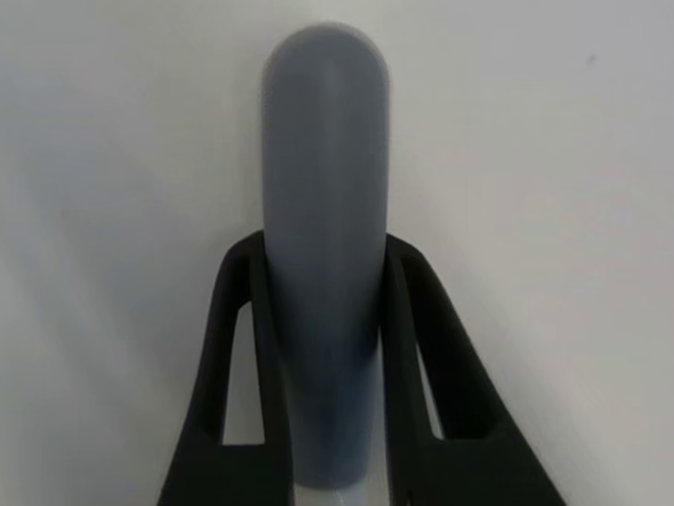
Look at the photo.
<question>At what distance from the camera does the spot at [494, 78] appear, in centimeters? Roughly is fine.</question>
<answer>Estimated at 14 cm.</answer>
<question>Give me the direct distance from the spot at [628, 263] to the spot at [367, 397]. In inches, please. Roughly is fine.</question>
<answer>Best guess: 3 in.</answer>
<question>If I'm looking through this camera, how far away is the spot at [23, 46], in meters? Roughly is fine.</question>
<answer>Depth: 0.12 m.</answer>
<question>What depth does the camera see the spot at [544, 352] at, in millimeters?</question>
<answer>I'd say 136 mm.</answer>
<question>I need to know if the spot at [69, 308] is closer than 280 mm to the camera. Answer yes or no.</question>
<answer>Yes</answer>
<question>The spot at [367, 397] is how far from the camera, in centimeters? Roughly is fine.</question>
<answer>12 cm from the camera.</answer>
